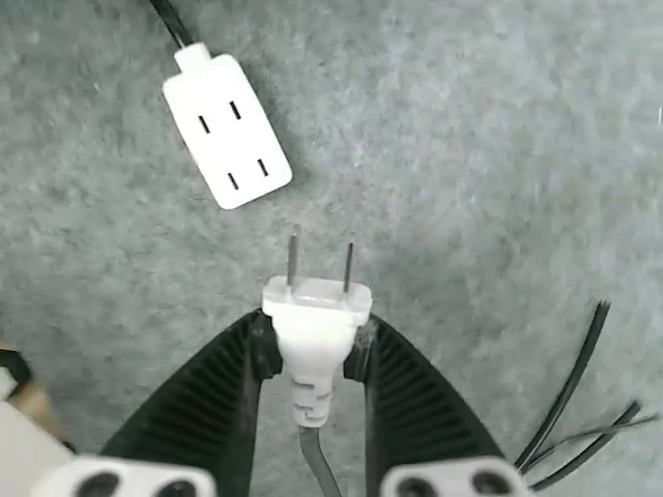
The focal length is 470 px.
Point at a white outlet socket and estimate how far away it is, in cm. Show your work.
Pixel: (226, 129)
Opposite edges: (185, 141), (260, 103)
Size in pixels = √((260 - 185)² + (141 - 103)²) = 84 px
Real size ≈ 3.0 cm
Distance = focal length · real size / size in pixels = 470 · 3.0 / 84 = 16.8 cm
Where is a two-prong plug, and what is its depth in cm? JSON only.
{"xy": [316, 309], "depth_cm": 10.8}
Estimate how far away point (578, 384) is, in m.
0.263
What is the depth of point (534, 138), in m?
0.209
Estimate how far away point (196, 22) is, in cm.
17.2
